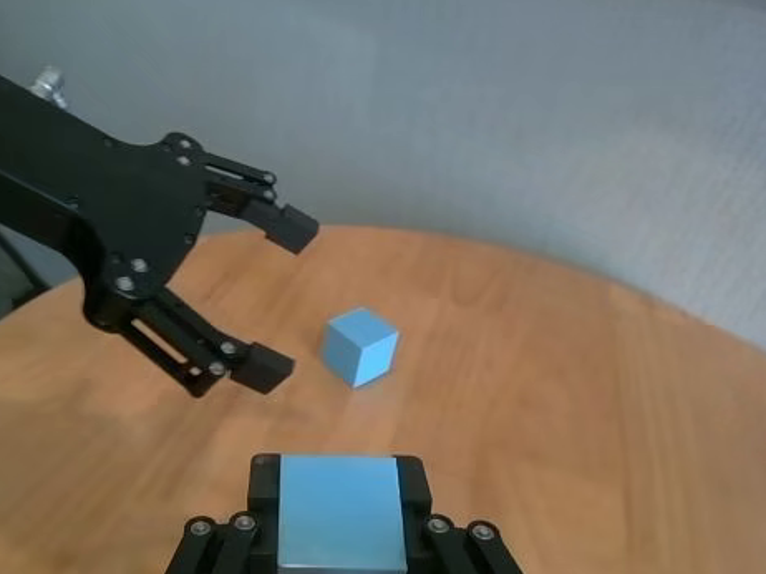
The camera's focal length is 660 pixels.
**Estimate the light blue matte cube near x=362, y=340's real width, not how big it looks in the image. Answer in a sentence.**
It measures about 0.046 metres.

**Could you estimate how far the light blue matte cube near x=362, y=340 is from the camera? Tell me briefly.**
Approximately 0.371 metres.

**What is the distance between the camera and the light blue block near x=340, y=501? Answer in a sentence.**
That's 0.148 metres.

